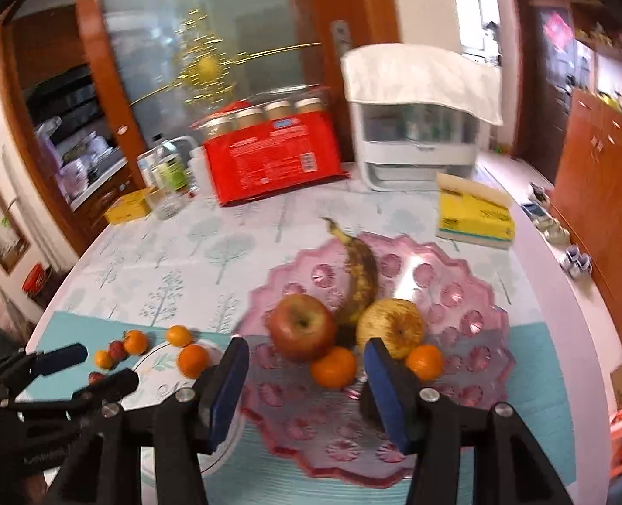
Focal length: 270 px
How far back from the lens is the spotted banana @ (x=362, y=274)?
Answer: 295 millimetres, roughly.
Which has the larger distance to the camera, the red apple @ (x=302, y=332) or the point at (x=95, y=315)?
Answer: The point at (x=95, y=315).
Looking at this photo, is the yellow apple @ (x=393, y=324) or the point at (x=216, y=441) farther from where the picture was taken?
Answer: That would be the yellow apple @ (x=393, y=324).
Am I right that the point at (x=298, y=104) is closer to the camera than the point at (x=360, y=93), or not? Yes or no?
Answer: No.
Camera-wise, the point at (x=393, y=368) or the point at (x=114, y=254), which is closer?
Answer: The point at (x=393, y=368) is closest.
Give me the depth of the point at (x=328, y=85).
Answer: I'd say 552 millimetres.
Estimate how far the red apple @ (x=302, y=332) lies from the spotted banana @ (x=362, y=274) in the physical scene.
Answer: Around 105 millimetres.
